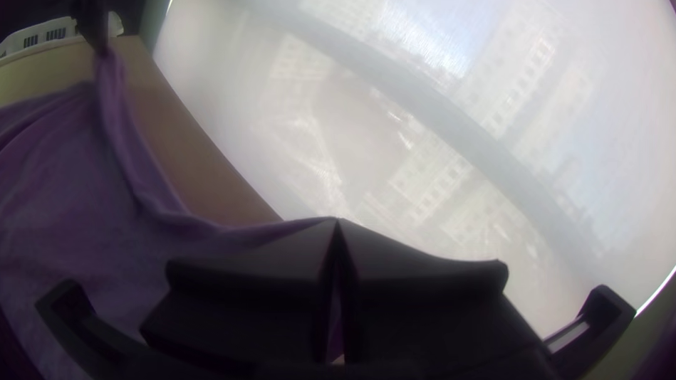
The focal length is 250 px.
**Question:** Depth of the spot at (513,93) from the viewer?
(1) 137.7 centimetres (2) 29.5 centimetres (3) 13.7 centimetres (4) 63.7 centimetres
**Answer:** 2

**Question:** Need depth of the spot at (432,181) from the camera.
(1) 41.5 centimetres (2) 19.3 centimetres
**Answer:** 1

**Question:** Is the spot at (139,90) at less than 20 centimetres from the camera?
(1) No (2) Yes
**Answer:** 1

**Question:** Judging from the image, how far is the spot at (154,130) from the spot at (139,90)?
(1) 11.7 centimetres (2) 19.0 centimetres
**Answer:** 1

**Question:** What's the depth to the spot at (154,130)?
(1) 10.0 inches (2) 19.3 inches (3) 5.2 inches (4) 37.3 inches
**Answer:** 1

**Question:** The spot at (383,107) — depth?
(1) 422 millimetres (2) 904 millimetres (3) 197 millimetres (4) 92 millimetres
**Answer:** 1

